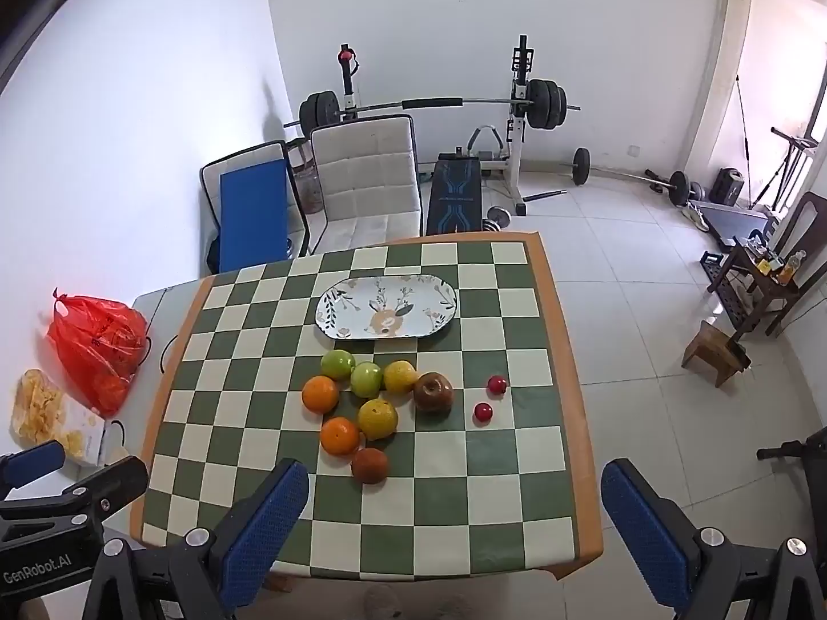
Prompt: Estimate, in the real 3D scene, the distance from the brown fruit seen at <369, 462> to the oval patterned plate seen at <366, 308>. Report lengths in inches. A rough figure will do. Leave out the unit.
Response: 13

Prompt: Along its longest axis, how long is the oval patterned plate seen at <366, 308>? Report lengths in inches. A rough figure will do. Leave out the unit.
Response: 11

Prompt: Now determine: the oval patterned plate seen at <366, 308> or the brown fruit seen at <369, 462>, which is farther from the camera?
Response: oval patterned plate

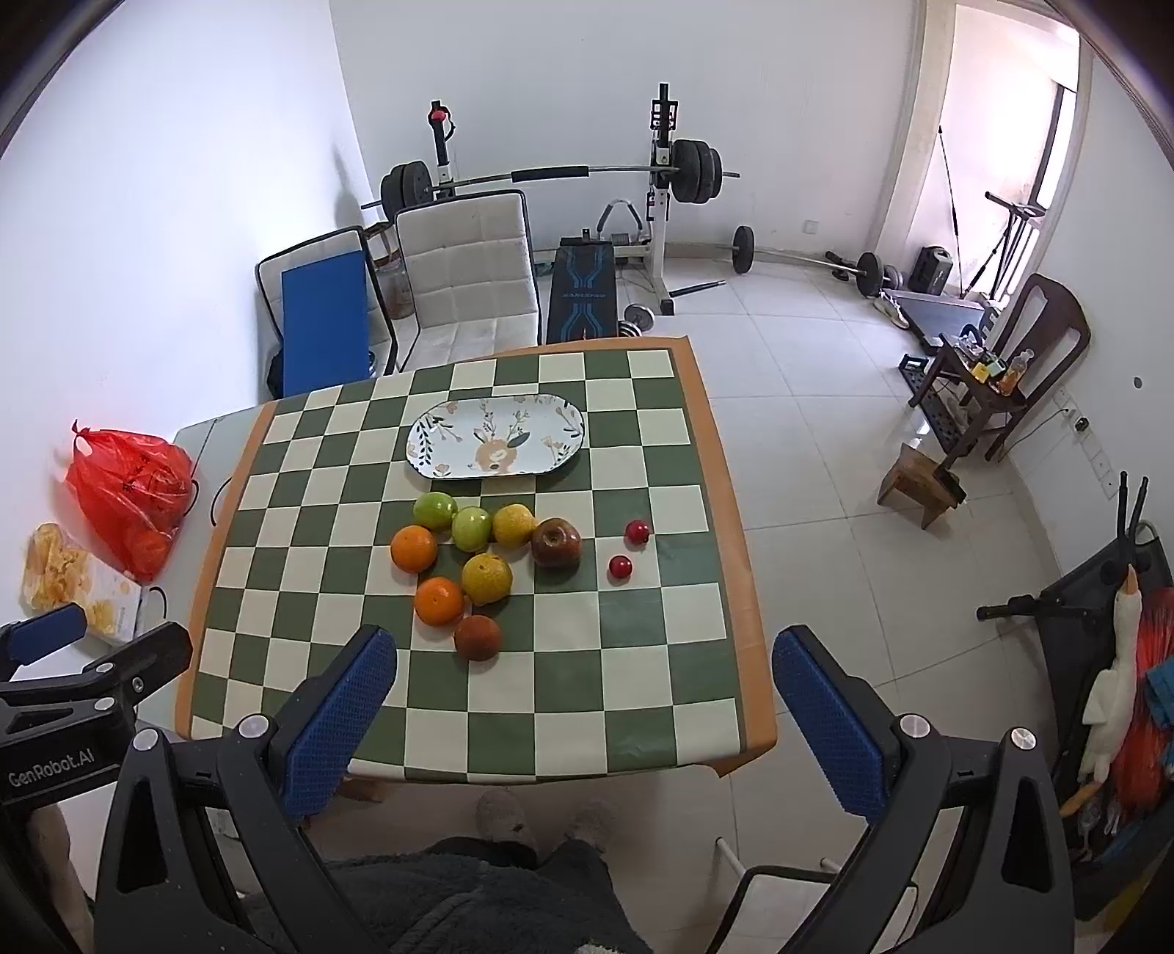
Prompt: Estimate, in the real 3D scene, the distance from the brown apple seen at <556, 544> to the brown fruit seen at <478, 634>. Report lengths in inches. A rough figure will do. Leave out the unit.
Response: 6

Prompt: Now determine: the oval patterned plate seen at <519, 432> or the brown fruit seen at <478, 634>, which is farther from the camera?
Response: oval patterned plate

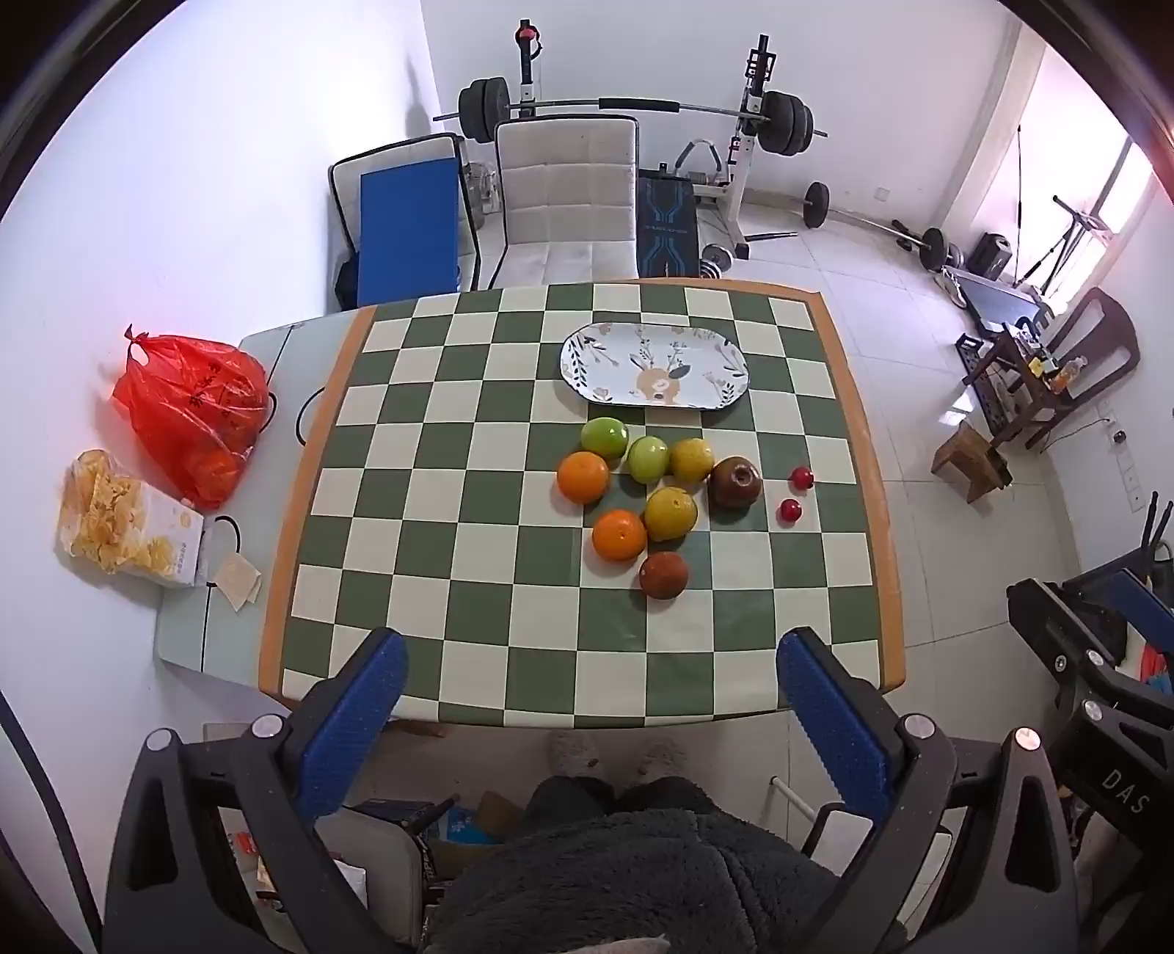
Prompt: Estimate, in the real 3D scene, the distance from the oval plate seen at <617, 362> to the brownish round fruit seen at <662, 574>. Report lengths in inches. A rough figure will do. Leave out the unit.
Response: 13

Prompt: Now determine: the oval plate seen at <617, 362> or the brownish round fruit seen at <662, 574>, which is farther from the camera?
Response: oval plate

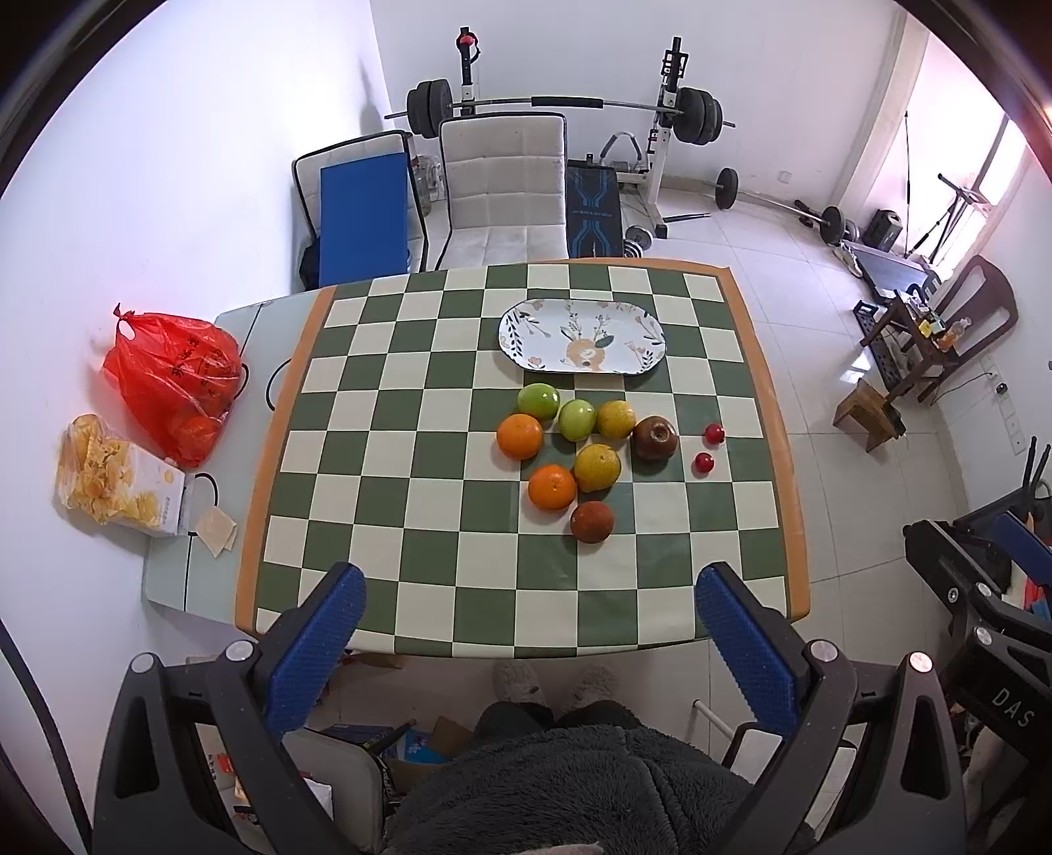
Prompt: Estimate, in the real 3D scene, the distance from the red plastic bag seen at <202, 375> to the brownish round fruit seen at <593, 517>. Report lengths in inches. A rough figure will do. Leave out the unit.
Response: 28

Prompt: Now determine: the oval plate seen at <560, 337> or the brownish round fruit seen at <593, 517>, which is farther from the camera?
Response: oval plate

